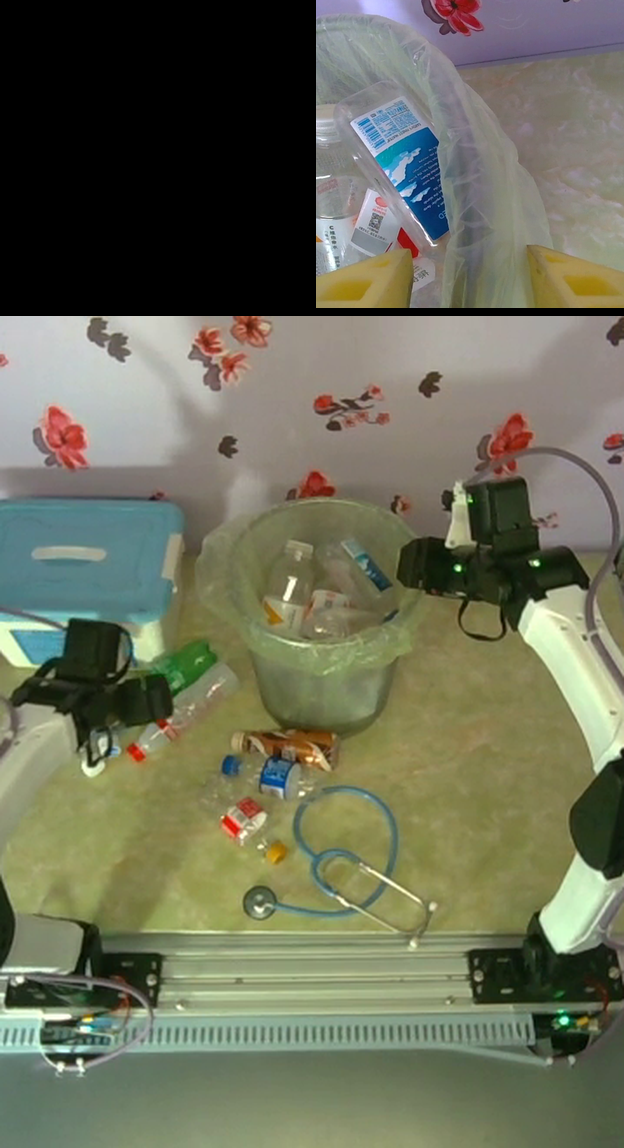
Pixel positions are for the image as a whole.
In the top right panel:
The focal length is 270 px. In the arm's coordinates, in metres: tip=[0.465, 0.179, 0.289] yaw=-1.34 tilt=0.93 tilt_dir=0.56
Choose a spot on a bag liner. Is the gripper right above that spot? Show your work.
Bag liner: pixel (481, 216)
Spot straight below the gripper: (466, 259)
Error right in the picture ≈ 0.011 m
Error up in the picture ≈ 0.011 m
Picture right, in the arm's axes = (cos(yaw), sin(yaw)) = (cos(-1.34), sin(-1.34)) = (0.229, -0.973)
Picture up, in the arm's axes = (-sin(yaw), cos(yaw)) = (0.973, 0.229)
Move = error right × picture right + error up × picture up = 0.011 × (0.229, -0.973) + 0.011 × (0.973, 0.229) = (0.013, -0.008) m
New position = tip + move = (0.465, 0.179) + (0.013, -0.008) = (0.478, 0.171) m
Distance to move = √(0.013² + (-0.008)²) = 0.015 m
Lined up (within 0.02 m)? 0.015 < 0.02, so yes
